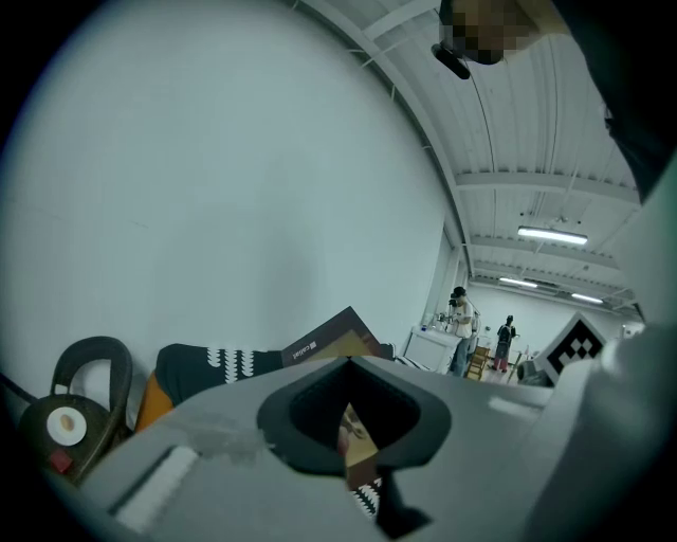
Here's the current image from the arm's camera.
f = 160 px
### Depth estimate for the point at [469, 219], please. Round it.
2.4 m.

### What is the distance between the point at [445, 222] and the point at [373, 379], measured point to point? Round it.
3.0 m.

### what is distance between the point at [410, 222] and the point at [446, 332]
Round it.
1.7 m.

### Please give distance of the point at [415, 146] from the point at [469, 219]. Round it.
2.0 m.

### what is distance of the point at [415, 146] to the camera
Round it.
1.2 m.

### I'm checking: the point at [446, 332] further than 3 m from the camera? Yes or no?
No.

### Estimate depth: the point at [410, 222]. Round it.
1.3 m.

